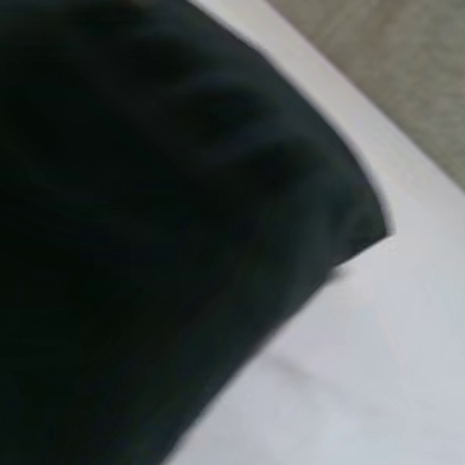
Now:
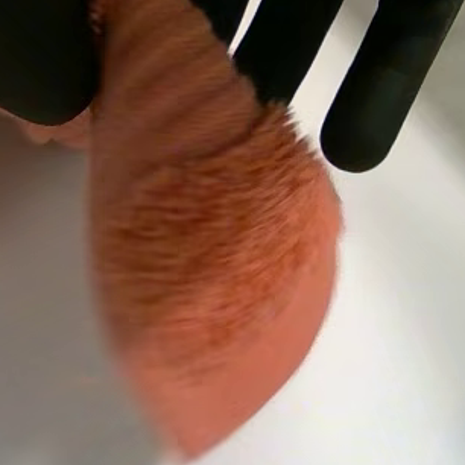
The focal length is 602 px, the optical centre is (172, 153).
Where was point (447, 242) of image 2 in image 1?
out of view
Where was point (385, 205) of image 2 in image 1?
out of view
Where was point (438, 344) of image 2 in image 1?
out of view
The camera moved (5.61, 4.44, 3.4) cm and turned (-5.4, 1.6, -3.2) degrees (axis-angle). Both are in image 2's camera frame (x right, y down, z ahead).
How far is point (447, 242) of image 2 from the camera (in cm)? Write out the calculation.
Same point in image 1: out of view, so can't triangulate
Depth ≈ 43.3 cm
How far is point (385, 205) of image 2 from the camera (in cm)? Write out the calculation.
Same point in image 1: out of view, so can't triangulate
Depth ≈ 39.7 cm
